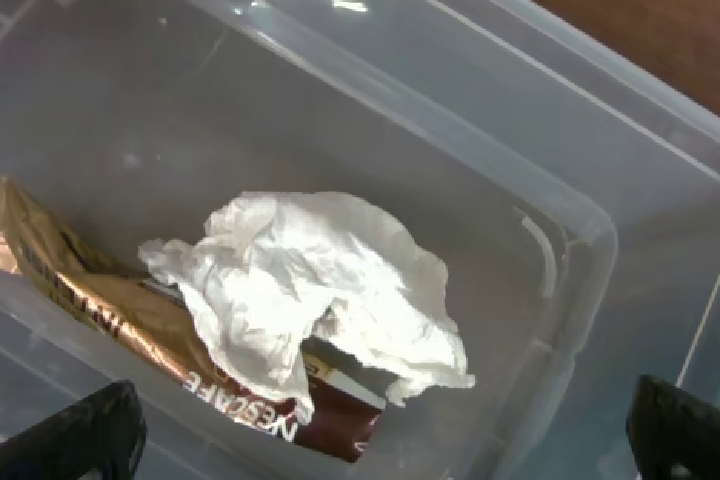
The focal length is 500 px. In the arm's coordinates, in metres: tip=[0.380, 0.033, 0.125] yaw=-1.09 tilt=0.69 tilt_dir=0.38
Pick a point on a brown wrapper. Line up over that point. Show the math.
Brown wrapper: at (25, 243)
Where the gripper would land: (363, 373)
Offset right in the picture ≈ -0.129 m
Offset up in the picture ≈ 0.047 m
Picture right, in the arm's axes = (cos(yaw), sin(yaw)) = (cos(-1.09), sin(-1.09)) = (0.462, -0.887)
Picture up, in the arm's axes = (-sin(yaw), cos(yaw)) = (0.887, 0.462)
Move = offset right × picture right + offset up × picture up = -0.129 × (0.462, -0.887) + 0.047 × (0.887, 0.462) = (-0.018, 0.136) m
Goal = tip + move = (0.380, 0.033) + (-0.018, 0.136) = (0.362, 0.169) m
Length of the move = √((-0.018)² + 0.136²) = 0.137 m
Lined up before the move (within 0.02 m)? 0.137 ≥ 0.02, so no
